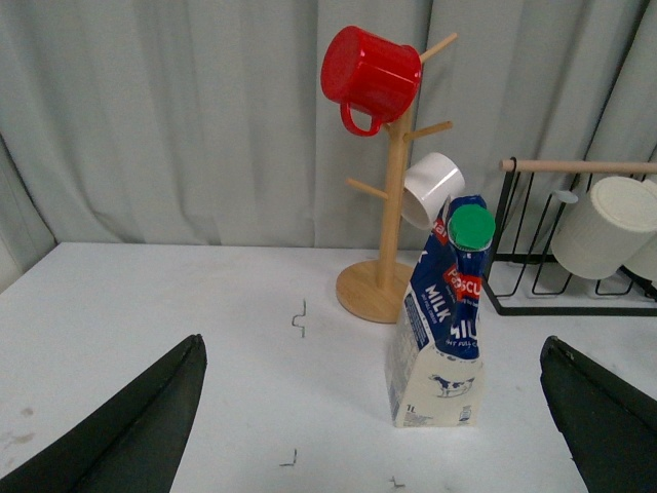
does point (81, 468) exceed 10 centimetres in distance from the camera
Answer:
no
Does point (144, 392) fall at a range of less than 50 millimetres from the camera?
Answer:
no
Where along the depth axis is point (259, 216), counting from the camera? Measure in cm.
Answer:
about 59.7 centimetres
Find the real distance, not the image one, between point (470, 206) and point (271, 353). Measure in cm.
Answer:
about 27.3 centimetres
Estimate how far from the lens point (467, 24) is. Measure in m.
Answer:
about 0.439 metres
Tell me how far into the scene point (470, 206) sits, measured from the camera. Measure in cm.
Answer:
about 28.6 centimetres
